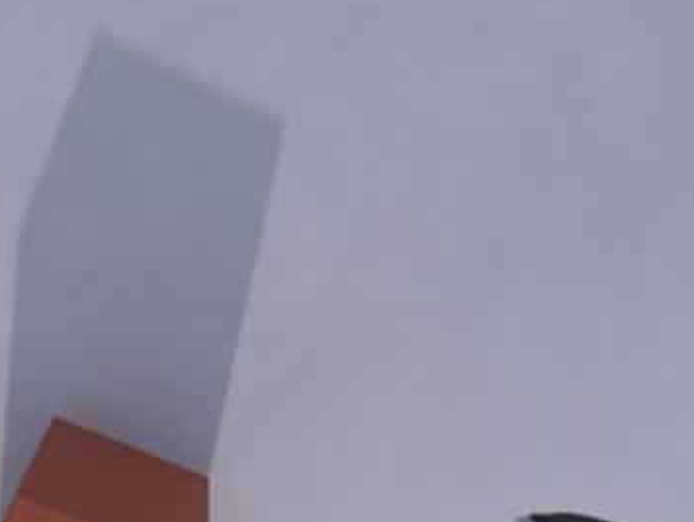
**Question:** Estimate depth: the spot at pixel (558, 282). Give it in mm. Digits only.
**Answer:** 256

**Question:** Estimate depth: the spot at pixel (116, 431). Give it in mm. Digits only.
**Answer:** 242

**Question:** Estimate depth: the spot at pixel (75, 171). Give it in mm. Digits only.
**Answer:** 226

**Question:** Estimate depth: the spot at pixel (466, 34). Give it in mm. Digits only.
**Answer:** 238

